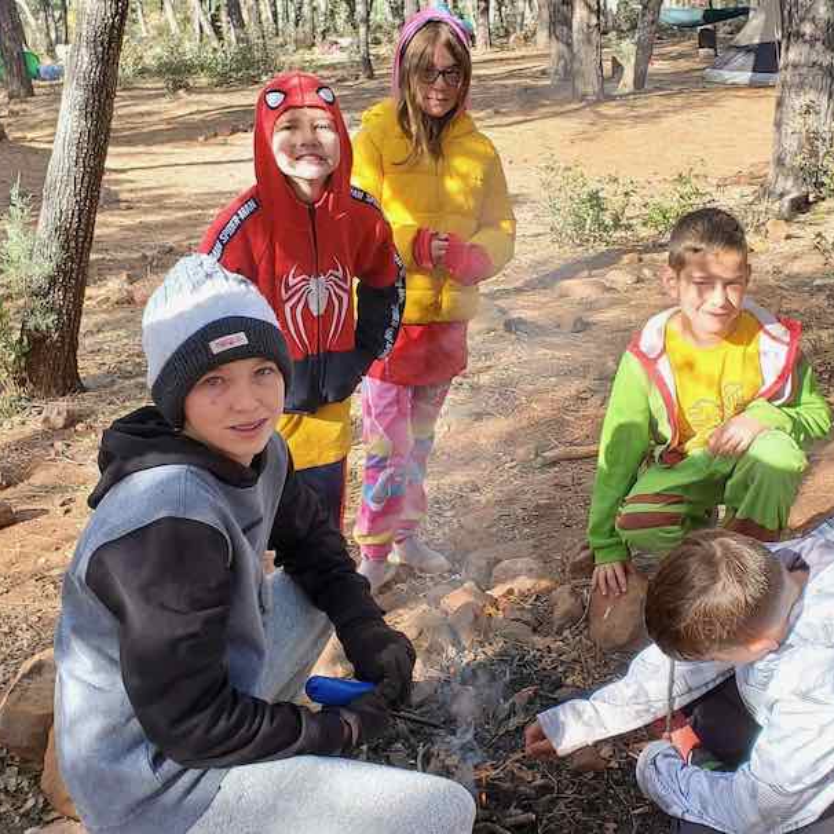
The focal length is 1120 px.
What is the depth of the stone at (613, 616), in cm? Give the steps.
Edges: (631, 572), (630, 649)
Physical span ≈ 22.4 cm
Span in pixels = √((631 − 630)² + (649 − 572)²) = 77 px
Depth = focal length × physical span / span in pixels = 1120 × 22.4 / 77 = 325.8 cm
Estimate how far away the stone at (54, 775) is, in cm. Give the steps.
Edges: (51, 730), (75, 820)
Physical span ≈ 21.0 cm
Span in pixels = √((75 − 51)² + (820 − 730)²) = 93 px
Depth = focal length × physical span / span in pixels = 1120 × 21.0 / 93 = 252.9 cm
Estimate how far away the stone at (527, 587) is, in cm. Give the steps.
Edges: (487, 591), (557, 586)
Physical span ≈ 22.3 cm
Span in pixels = √((557 − 487)² + (591 − 586)²) = 70 px
Depth = focal length × physical span / span in pixels = 1120 × 22.3 / 70 = 356.8 cm
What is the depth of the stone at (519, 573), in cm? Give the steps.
Edges: (490, 579), (548, 571)
Physical span ≈ 19.0 cm
Span in pixels = √((548 − 490)² + (579 − 571)²) = 59 px
Depth = focal length × physical span / span in pixels = 1120 × 19.0 / 59 = 360.7 cm
